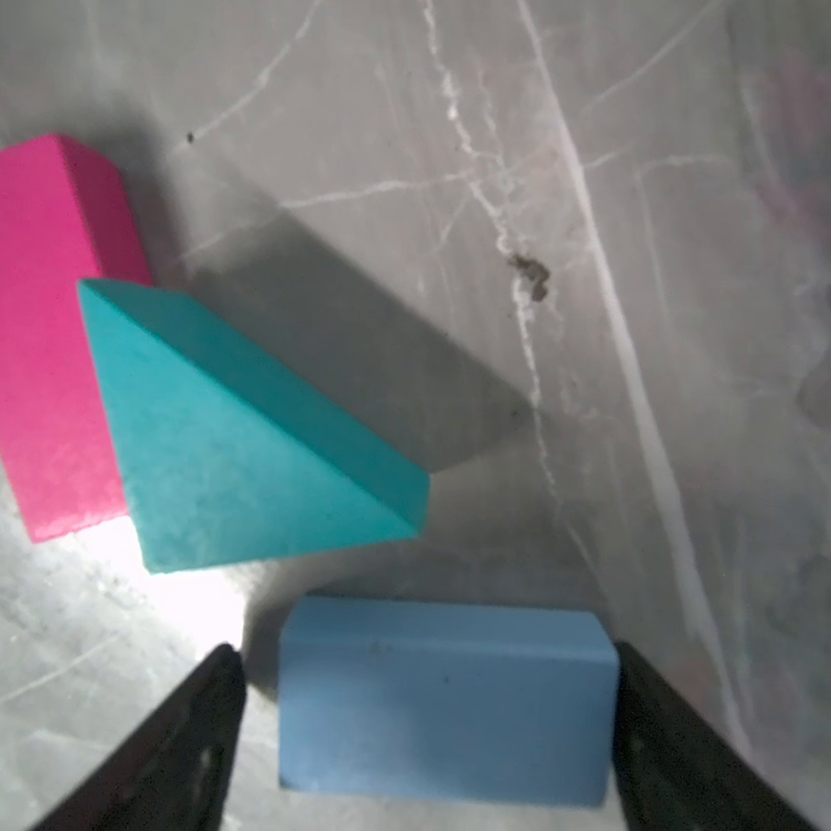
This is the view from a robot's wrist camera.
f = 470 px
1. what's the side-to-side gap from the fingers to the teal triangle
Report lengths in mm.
left by 27
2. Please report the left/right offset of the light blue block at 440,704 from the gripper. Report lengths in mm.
right by 3
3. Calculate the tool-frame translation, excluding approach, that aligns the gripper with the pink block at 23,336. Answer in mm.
left by 66, then up by 64
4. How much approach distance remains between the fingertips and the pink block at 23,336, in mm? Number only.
11
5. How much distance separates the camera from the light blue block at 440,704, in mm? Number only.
80
